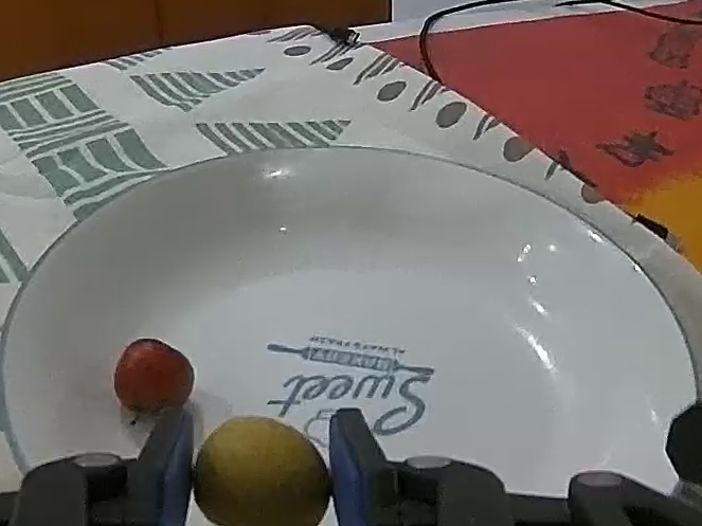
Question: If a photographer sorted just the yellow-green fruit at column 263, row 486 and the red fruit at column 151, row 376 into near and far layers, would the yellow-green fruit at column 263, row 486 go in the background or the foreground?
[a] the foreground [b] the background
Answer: a

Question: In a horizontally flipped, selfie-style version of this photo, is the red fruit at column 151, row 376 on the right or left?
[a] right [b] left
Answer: a

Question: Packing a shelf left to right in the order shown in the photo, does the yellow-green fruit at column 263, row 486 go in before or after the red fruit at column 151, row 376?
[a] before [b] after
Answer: b

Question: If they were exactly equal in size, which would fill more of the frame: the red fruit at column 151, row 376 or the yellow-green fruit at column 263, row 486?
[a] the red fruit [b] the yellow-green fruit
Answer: b

